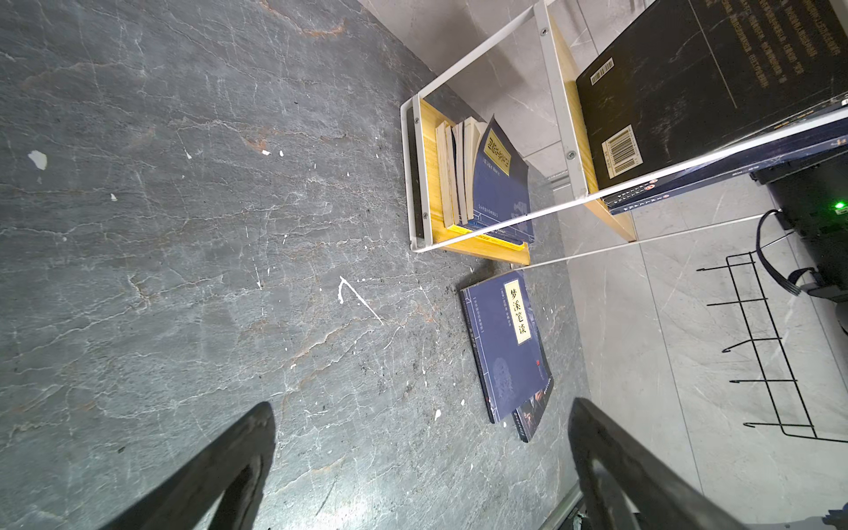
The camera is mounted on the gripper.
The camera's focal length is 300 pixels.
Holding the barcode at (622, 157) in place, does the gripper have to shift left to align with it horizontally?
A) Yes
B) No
B

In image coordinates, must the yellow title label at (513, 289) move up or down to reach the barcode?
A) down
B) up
B

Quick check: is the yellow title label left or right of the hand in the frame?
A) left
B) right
B

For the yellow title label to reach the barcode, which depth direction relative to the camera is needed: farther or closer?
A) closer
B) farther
A

